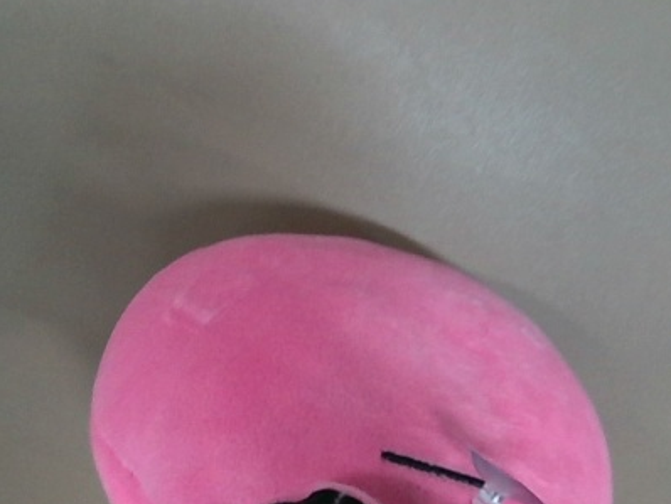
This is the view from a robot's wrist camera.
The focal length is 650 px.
Guess how far pixel 562,64 is from the lens.
A: 16.6 cm
B: 26.0 cm
B
The toy at 344,378 is how far from pixel 562,64?
A: 34.8 cm
B: 23.3 cm
C: 15.6 cm
D: 10.4 cm
C
The toy at 344,378 — depth?
A: 27.9 cm
B: 19.1 cm
C: 13.0 cm
D: 40.7 cm
B
How far does the camera sit from pixel 252,461?
A: 9.7 cm
B: 17.4 cm
C: 31.2 cm
B
